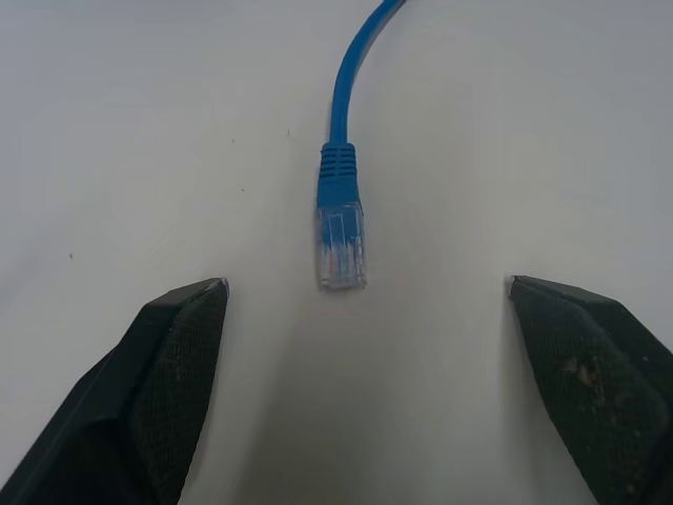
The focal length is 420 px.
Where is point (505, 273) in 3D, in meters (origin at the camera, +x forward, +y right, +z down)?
(0.104, 0.043, 0.005)

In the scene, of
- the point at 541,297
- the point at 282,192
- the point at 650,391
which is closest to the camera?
the point at 650,391

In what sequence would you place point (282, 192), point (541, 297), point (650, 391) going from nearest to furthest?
point (650, 391) → point (541, 297) → point (282, 192)

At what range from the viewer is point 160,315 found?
0.239 feet

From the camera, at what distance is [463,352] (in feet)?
0.320

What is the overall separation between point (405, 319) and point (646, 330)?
0.049 metres

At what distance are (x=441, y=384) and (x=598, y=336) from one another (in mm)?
38

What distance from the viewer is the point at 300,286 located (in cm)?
10.6

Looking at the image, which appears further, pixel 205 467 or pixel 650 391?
pixel 205 467

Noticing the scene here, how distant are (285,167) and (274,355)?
5.4 centimetres

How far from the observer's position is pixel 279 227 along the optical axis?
11.3 centimetres

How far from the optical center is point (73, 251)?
0.379 feet

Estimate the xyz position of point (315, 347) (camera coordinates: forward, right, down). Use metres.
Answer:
(0.099, -0.005, 0.022)

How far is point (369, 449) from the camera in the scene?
3.52 inches

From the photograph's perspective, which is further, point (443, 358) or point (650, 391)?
point (443, 358)

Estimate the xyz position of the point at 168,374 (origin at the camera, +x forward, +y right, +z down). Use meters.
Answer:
(0.068, -0.028, 0.020)

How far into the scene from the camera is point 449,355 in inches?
3.83

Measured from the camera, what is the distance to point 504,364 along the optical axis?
3.79 inches

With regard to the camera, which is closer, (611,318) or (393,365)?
(611,318)

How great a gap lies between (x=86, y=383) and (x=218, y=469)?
0.131 feet

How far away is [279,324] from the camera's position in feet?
0.335

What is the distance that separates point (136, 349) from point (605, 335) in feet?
0.245
